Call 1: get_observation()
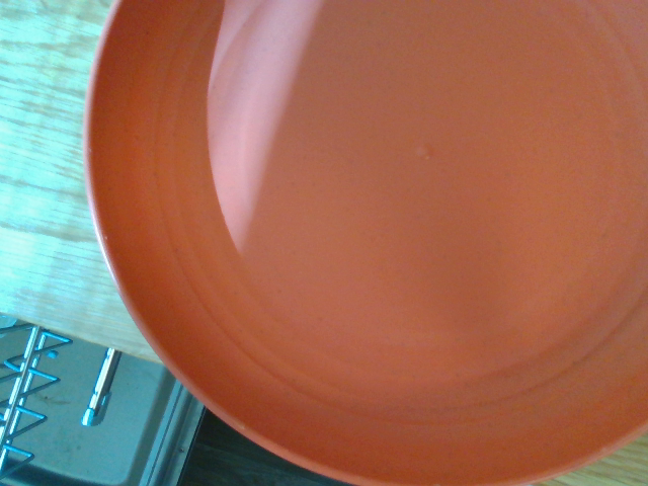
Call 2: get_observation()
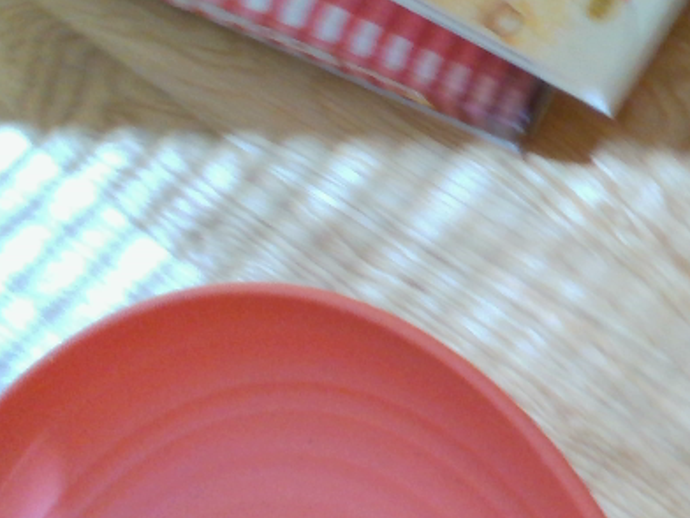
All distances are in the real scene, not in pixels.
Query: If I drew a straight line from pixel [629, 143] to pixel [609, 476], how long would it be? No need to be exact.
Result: 12 cm.
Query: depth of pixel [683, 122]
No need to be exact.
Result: 38 cm.
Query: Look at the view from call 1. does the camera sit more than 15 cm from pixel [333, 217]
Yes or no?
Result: Yes.
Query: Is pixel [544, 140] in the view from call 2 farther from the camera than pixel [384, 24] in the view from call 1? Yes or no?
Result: Yes.
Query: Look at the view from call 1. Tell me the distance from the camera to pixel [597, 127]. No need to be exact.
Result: 20 cm.
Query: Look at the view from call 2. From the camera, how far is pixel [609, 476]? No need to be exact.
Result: 34 cm.
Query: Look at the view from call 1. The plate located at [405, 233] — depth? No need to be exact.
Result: 20 cm.
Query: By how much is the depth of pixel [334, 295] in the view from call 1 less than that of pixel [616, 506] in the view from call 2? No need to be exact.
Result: 14 cm.
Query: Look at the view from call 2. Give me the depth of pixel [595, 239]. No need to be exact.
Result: 37 cm.
